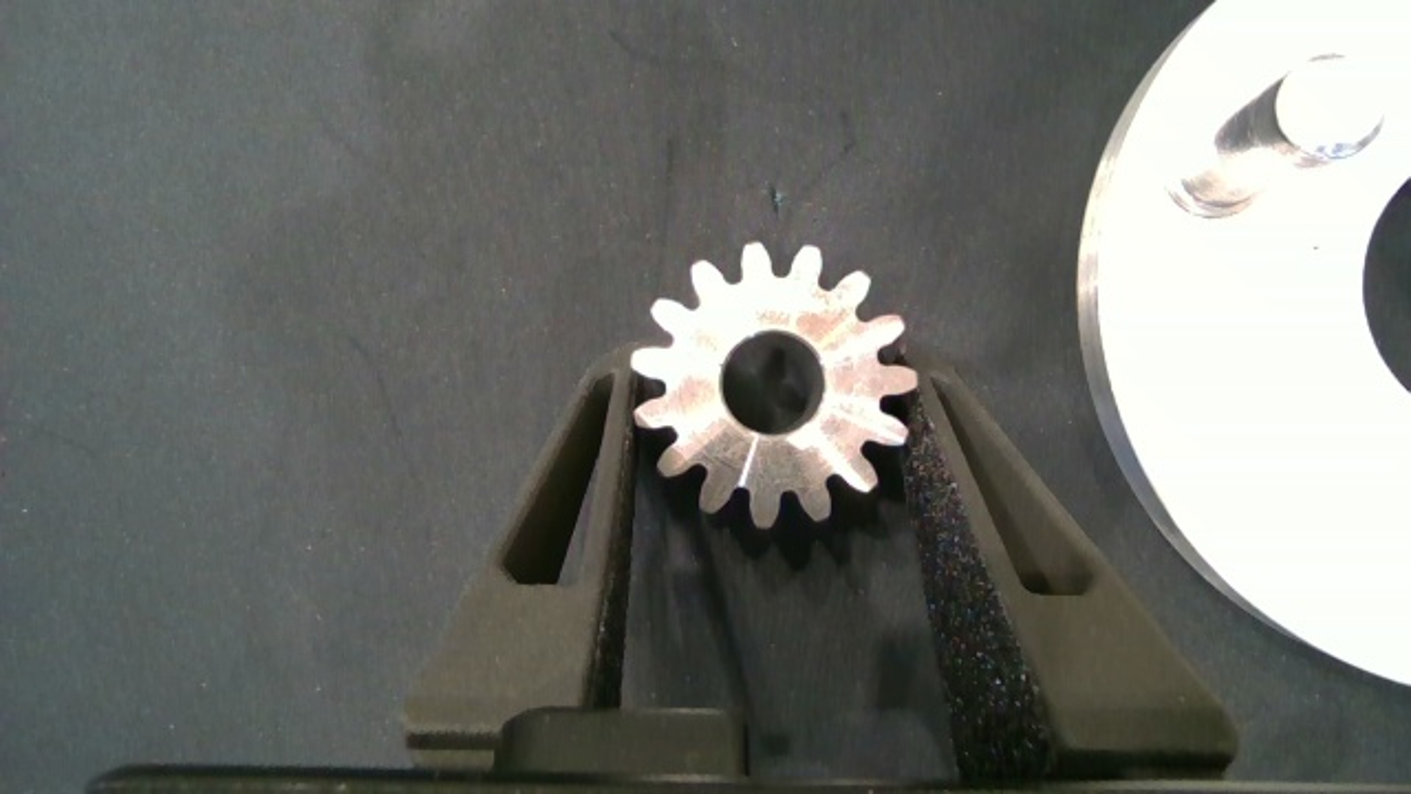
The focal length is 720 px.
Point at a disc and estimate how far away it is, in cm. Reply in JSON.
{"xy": [1251, 395], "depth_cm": 12.2}
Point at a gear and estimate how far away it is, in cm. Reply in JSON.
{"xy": [777, 378], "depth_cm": 12.4}
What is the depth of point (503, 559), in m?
0.079
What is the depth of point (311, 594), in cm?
13.1
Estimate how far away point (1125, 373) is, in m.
0.122
